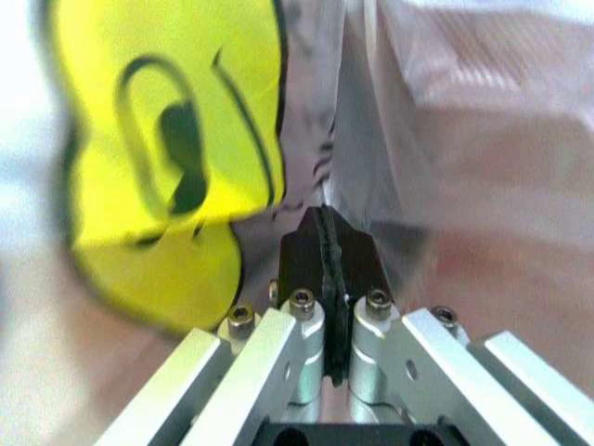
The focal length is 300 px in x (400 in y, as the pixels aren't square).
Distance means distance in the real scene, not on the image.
> Now find how far the spot at [330, 233] is from the spot at [322, 244]. Tell me briefly.
Estimated: 0.7 centimeters.
> what is distance of the spot at [322, 244] to the camera
Tell me briefly.
About 11.6 centimeters from the camera.
> depth of the spot at [330, 233]
Tell me briefly.
12.2 centimeters or so.
